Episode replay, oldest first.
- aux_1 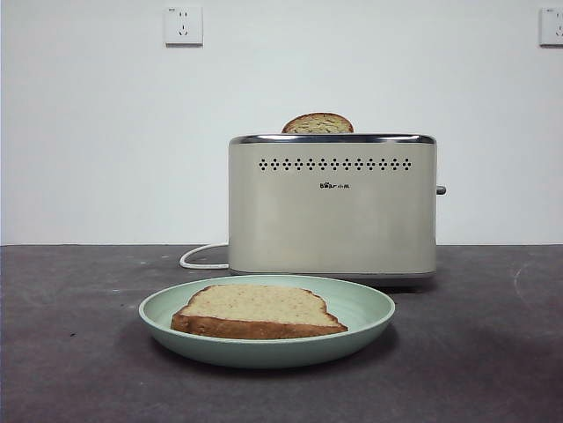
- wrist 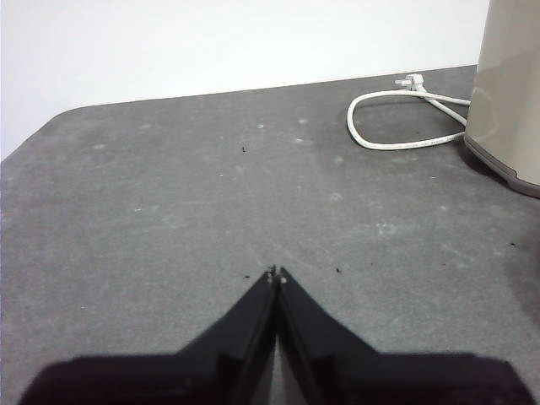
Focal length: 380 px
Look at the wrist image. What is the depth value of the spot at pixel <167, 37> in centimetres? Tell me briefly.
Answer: 67.7 centimeters or so.
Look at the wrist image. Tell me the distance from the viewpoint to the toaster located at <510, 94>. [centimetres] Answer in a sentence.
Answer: Its depth is about 34.5 centimeters.
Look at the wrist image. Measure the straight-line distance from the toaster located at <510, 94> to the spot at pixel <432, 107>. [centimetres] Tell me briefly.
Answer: About 24.3 centimeters, straight-line.
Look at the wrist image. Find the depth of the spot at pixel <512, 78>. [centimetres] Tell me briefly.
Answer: Roughly 34.0 centimeters.
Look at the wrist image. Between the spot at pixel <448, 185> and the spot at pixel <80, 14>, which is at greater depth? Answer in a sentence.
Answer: The spot at pixel <80, 14> is the farther one.
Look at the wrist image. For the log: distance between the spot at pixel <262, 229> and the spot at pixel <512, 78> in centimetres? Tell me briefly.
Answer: ~26.0 centimeters
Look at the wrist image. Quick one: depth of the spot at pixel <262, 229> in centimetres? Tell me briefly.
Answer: Roughly 36.1 centimeters.
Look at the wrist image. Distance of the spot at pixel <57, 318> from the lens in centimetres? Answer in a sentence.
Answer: Its depth is about 28.7 centimeters.
